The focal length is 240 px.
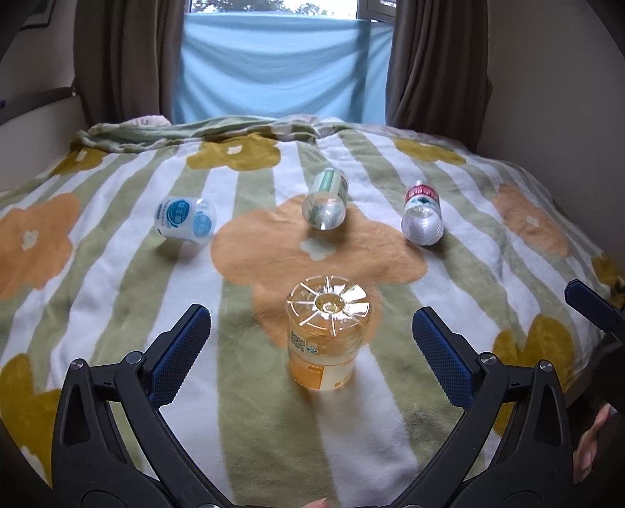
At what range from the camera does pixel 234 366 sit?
0.17m

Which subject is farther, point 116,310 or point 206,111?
point 206,111

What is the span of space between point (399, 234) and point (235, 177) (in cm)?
32.5

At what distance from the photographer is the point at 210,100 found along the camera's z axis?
0.92m

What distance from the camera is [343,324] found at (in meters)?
0.13

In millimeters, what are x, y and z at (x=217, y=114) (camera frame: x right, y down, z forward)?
(-449, -610, 971)

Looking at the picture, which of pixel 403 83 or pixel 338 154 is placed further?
pixel 403 83

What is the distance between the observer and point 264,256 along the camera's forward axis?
28.4 centimetres

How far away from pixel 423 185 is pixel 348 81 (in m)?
1.00

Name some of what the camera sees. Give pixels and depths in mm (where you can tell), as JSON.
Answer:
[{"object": "orange-tinted clear plastic cup", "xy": [328, 336]}, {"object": "flowered blanket", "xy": [117, 274], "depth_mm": 235}]

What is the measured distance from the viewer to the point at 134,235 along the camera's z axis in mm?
299

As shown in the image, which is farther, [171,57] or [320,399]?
[171,57]

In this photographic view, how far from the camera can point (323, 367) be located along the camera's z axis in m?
0.14

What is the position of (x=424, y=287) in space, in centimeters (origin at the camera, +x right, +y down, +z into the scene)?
(12.5, 5.0, 24.7)

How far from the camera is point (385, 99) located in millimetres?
1118

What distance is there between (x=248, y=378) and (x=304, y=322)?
0.09 meters

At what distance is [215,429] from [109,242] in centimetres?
31.9

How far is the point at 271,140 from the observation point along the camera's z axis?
23.69 inches
